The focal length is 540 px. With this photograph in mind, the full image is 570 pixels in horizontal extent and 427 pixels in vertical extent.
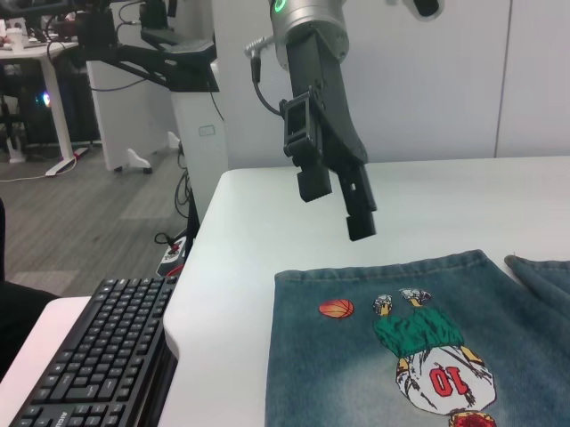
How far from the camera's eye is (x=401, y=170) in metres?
0.73

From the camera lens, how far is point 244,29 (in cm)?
73.9

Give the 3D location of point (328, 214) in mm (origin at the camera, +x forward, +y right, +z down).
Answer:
(605, 42, 0)

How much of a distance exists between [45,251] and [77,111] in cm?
154.0

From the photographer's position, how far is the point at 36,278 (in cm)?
216.3

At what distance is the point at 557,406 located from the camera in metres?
0.33

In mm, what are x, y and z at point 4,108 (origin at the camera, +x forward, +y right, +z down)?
(3439, -1810, -677)

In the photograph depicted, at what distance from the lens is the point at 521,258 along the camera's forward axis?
0.48 meters

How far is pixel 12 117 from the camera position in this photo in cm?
349.0

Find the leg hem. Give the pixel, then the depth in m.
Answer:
(385, 270), 0.483 m

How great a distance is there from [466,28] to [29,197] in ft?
9.42

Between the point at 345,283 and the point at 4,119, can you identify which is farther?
the point at 4,119

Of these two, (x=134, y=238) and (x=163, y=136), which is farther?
(x=163, y=136)

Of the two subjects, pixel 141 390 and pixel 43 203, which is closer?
pixel 141 390

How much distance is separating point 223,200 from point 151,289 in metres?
0.24

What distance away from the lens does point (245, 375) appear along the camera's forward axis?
14.83 inches

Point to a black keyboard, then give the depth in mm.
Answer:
(99, 348), 685 mm

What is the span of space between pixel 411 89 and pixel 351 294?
0.40 metres

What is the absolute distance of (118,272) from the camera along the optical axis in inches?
85.30
